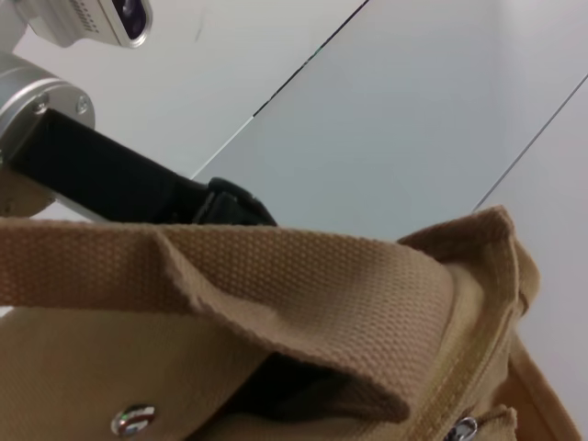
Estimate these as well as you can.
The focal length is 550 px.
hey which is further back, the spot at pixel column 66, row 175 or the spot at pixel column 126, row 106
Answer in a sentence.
The spot at pixel column 126, row 106 is further.

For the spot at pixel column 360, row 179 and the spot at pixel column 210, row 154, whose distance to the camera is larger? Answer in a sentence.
The spot at pixel column 210, row 154 sits farther back.

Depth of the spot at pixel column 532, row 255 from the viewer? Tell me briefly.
60.3 centimeters.

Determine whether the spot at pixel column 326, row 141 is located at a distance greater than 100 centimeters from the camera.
Nope

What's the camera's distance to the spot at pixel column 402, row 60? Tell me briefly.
Looks like 83.5 centimeters.

